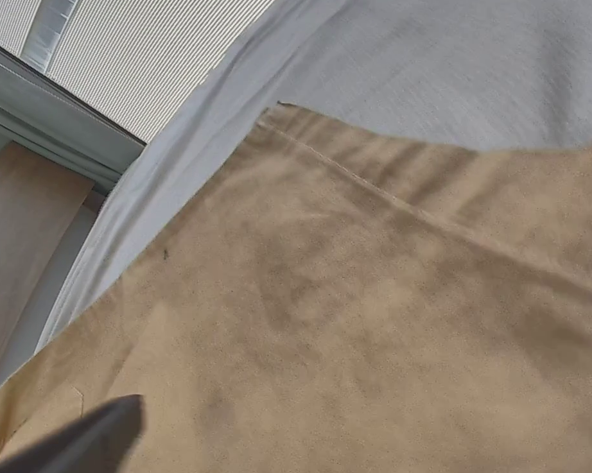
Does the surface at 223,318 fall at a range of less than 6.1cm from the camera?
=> No
